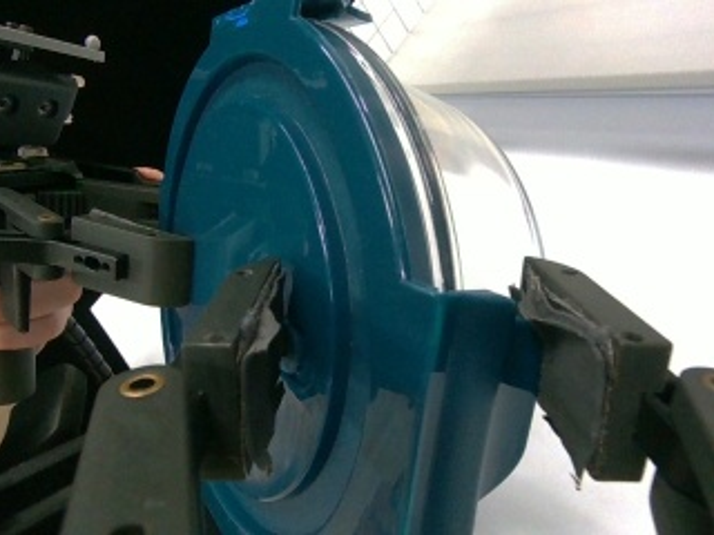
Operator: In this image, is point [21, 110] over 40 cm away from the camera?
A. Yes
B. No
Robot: B
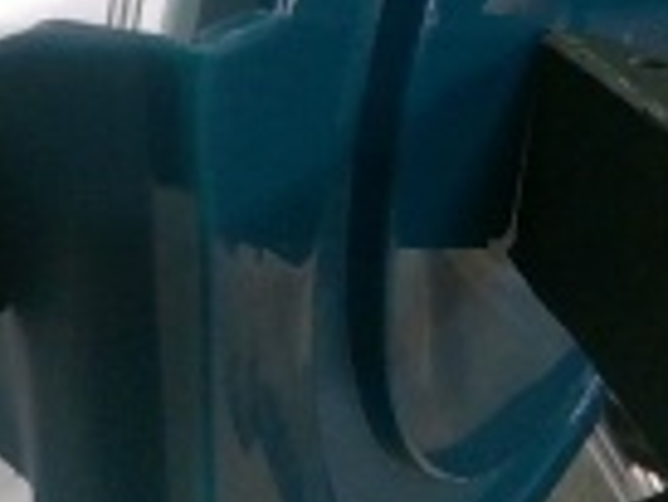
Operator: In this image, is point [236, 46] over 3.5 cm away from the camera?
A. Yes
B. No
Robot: A
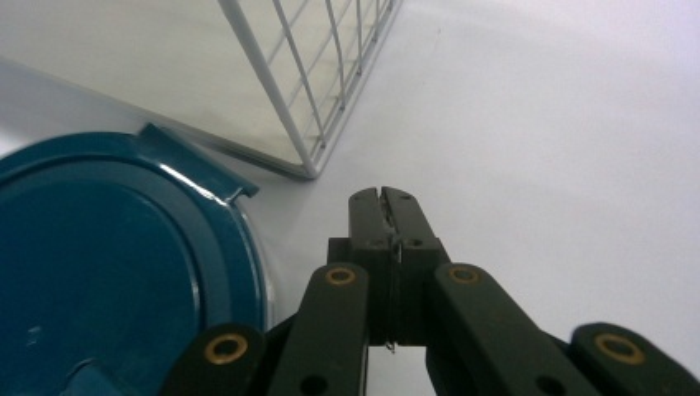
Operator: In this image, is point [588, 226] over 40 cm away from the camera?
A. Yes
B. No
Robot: B
